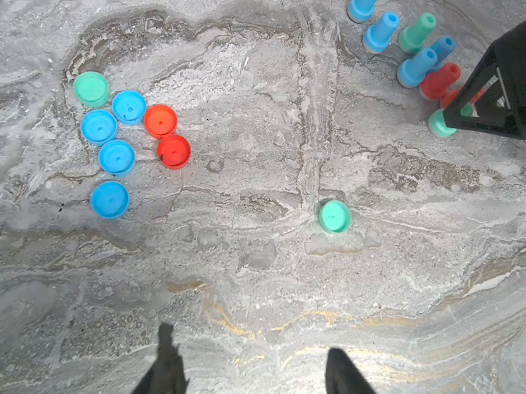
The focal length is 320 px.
Question: If I pad the canvas so the blue cap at (110,199) ends up centred, which side needs no padding, right or left?
Answer: Right

Question: Does moving the small red cap at (173,150) a short way to the right in the image take it farther from the green cap at (90,84)?
Answer: Yes

Question: With y measured downward from the top of the image, whose center has the lower y number, the green cap at (90,84) or the small red cap at (173,150)?
Answer: The green cap

Question: Cropping in from just one edge, from which edge, bottom or top, would the blue cap at (110,199) survive longer than the green cap at (90,84)?
Answer: Top

Question: If a detector's box for the green cap at (90,84) landed squarely on the small red cap at (173,150), is the box displaced to the right or left of where it belongs?
Answer: Right

Question: Say the blue cap at (110,199) is blown rightward. Does it drift toward the edge or the middle of the image?
Answer: The middle

